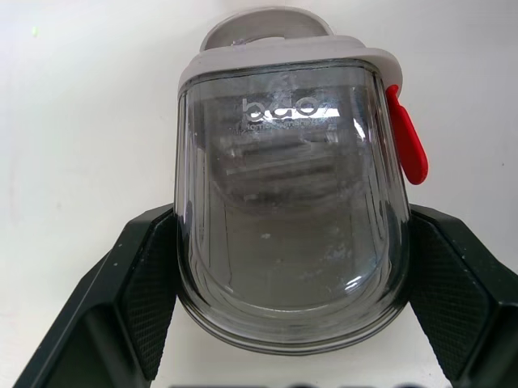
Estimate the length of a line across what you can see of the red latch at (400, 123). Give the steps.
Real span ≈ 3.0 cm
Edges: (387, 89), (422, 182)
Apparent span = √((422 − 387)² + (182 − 89)²) = 99 px
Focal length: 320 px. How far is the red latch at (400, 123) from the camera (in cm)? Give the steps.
Depth = focal length × real span / apparent span = 320 × 3.0 / 99 = 9.7 cm
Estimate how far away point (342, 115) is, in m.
0.087
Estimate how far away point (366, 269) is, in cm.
7.7
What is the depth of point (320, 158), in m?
0.086
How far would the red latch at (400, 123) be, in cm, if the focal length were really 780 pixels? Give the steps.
Depth = focal length × real span / apparent span = 780 × 3.0 / 99 = 23.6 cm
